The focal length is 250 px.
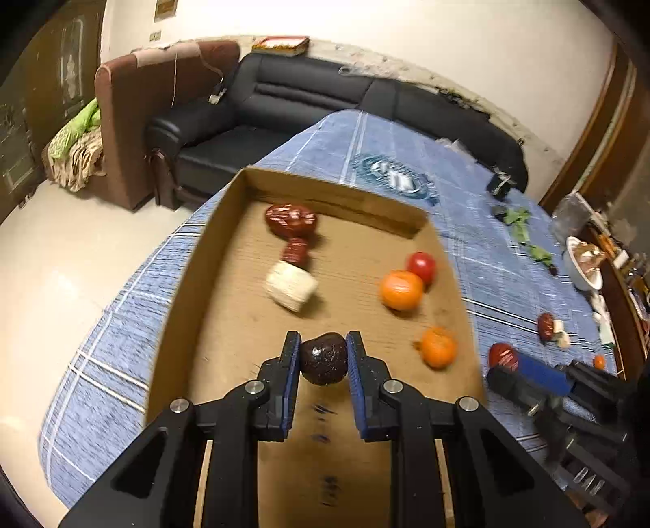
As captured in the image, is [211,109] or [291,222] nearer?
[291,222]

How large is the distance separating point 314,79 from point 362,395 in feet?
4.711

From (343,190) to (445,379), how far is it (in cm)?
20.0

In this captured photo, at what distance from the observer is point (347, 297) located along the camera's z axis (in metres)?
0.199

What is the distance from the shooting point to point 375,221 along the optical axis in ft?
0.858

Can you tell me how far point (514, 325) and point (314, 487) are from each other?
27.8cm

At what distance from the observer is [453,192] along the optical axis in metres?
0.403

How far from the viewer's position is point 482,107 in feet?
3.323

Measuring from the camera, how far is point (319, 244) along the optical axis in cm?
22.7

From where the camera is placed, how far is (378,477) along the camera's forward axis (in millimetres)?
118

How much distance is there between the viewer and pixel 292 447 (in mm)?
122

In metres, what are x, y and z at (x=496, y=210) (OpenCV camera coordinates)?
(0.335, -0.121, 0.391)

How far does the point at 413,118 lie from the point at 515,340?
1.220 metres

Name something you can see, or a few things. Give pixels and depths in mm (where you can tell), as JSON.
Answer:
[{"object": "red tomato", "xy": [423, 266], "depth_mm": 218}, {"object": "dark brown date", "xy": [324, 360], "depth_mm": 110}, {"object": "shallow cardboard box", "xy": [434, 246], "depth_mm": 238}, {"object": "white bowl", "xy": [583, 264]}]

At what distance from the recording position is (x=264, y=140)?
1117 millimetres

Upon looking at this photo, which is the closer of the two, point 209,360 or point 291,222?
point 209,360

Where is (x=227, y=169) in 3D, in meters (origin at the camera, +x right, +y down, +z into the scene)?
(-0.405, -0.437, 0.928)

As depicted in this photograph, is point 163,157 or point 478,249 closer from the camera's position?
point 478,249
